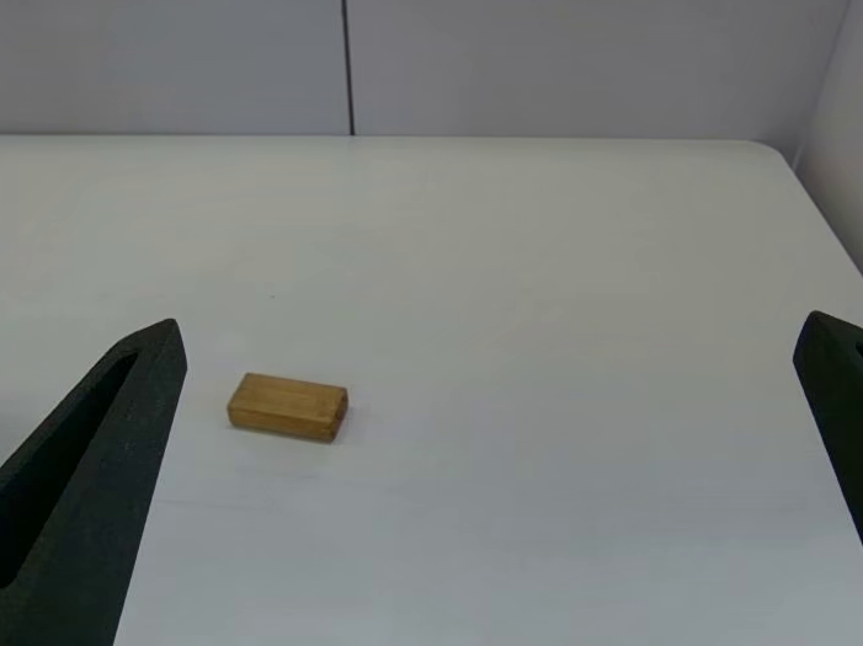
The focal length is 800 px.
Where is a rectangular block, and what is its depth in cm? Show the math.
Location: (278, 405)
Edges: (232, 397), (343, 416)
Apparent size = √((343 − 232)² + (416 − 397)²) = 113 px
Real size ≈ 6.1 cm
Depth = focal length × real size / apparent size = 800 × 6.1 / 113 = 43.2 cm
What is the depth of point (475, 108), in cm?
67.1
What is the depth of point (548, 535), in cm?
36.0
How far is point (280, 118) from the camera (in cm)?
68.7
